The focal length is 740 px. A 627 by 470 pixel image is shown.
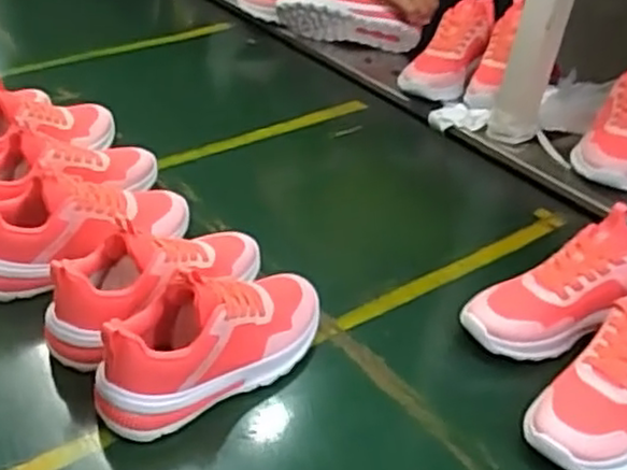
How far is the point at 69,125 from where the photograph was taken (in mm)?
881

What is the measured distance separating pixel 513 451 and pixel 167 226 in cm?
39.7

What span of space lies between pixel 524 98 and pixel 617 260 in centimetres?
33.7

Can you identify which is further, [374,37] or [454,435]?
[374,37]

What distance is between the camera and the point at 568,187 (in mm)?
948

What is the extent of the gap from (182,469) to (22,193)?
332mm

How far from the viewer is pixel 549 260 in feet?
2.441

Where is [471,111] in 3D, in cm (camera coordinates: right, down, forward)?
(21.1, -16.6, 102.9)

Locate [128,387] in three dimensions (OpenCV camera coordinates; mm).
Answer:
(-148, 122, 578)

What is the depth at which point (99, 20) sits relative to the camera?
1.403 metres

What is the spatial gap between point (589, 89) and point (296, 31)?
17.83 inches

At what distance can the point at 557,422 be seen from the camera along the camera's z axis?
2.028ft

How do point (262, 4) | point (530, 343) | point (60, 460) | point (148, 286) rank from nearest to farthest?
point (60, 460) < point (148, 286) < point (530, 343) < point (262, 4)

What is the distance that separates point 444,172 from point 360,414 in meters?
0.542

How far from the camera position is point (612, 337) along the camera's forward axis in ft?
2.128

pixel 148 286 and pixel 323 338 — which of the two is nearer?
pixel 148 286

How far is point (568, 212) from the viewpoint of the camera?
0.950 meters

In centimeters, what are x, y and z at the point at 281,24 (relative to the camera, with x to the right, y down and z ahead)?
(-5.5, -34.4, 121.7)

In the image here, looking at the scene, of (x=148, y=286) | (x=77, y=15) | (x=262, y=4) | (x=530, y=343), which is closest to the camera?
(x=148, y=286)

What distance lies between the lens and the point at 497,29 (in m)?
1.078

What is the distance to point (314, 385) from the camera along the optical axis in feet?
2.197

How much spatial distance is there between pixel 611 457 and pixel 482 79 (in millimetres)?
590

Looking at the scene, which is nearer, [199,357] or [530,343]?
[199,357]
